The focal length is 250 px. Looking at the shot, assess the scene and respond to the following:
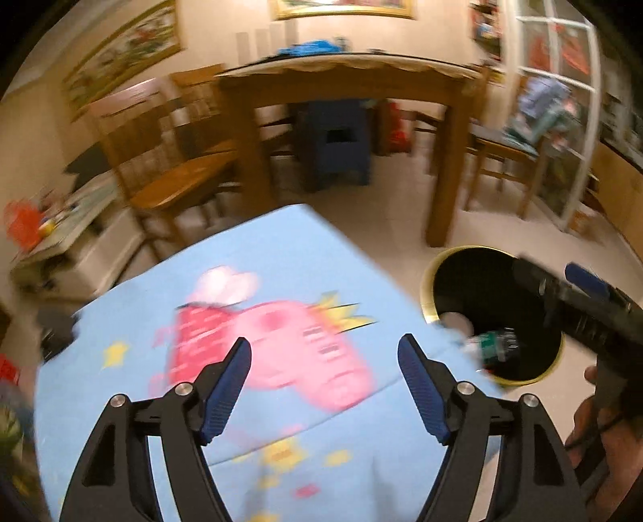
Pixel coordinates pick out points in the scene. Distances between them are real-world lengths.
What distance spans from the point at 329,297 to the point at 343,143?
1.28 meters

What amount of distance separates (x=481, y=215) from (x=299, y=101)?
114.8 centimetres

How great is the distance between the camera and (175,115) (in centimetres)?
86.0

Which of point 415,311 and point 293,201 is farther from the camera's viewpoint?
point 293,201

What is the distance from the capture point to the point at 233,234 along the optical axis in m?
0.38

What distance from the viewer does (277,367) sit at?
0.722ft

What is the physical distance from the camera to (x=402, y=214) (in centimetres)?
122.9

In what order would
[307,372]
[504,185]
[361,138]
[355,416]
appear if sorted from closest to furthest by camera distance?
[355,416]
[307,372]
[361,138]
[504,185]

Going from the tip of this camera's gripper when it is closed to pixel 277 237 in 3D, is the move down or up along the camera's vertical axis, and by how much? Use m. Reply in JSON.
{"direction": "up", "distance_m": 0.095}

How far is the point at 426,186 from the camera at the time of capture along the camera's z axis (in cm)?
144.0

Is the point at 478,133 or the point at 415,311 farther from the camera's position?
the point at 478,133

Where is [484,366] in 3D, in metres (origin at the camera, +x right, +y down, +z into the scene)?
(0.289, 0.160, 0.352)

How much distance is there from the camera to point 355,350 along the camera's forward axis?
228 millimetres

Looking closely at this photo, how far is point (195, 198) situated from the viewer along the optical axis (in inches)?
28.51

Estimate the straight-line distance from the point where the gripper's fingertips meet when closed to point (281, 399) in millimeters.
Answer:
104

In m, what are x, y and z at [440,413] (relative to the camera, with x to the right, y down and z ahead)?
(0.037, 0.044, 0.063)

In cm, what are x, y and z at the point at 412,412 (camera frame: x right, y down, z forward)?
(7.5, 11.4, 17.5)

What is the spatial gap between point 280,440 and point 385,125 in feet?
6.96

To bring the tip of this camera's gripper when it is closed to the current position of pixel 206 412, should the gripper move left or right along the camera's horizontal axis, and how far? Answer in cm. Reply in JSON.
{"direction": "left", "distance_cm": 3.6}

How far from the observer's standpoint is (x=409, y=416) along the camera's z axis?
0.566 ft

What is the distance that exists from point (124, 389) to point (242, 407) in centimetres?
16.7

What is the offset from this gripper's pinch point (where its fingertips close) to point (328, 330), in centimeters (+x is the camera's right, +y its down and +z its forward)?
(0.6, 2.0, 11.7)

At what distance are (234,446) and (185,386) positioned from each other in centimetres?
14.6

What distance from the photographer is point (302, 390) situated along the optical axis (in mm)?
202

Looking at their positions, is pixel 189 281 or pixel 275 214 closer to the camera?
pixel 189 281

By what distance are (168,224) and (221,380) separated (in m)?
0.77

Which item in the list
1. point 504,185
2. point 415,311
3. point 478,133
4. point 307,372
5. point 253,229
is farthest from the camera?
point 504,185
